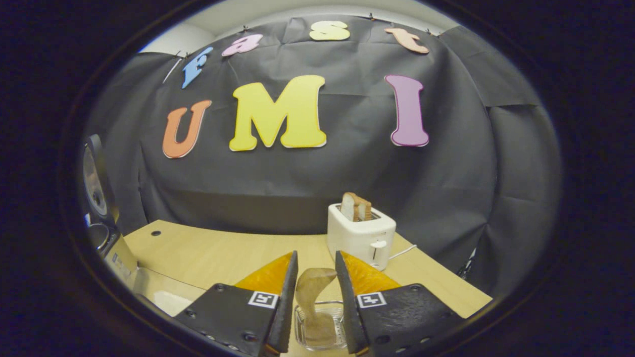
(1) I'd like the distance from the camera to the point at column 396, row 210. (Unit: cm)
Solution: 54.8 cm
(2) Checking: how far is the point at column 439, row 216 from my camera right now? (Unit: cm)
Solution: 50.8 cm
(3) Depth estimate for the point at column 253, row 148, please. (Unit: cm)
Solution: 55.4 cm
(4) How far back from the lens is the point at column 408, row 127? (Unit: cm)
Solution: 48.8 cm
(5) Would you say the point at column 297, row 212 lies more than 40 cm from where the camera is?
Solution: yes
